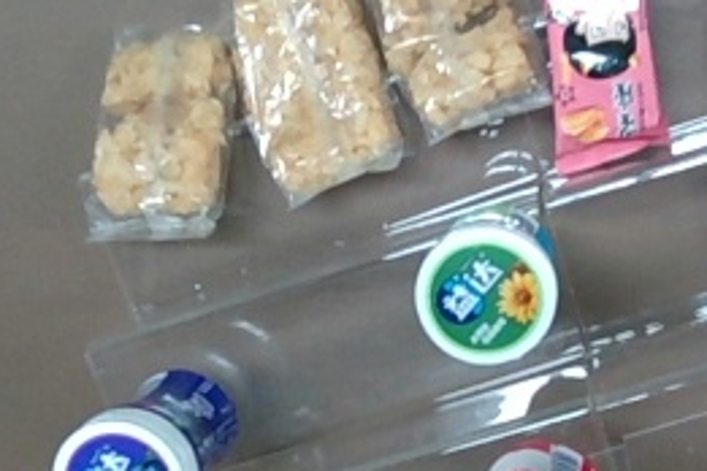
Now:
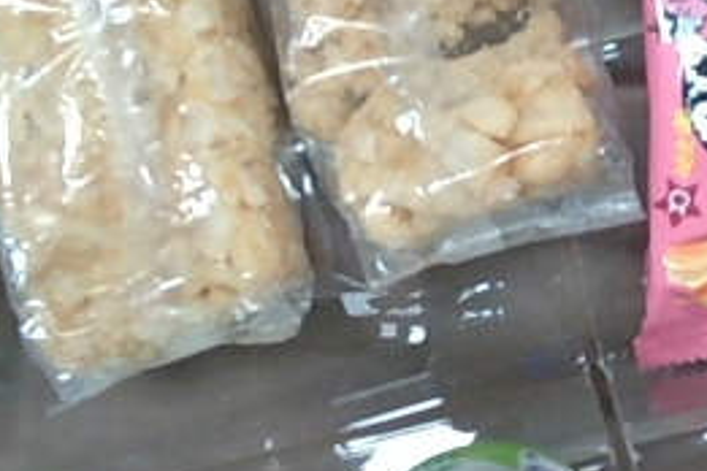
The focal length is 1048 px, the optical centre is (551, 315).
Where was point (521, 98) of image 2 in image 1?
[493, 51]
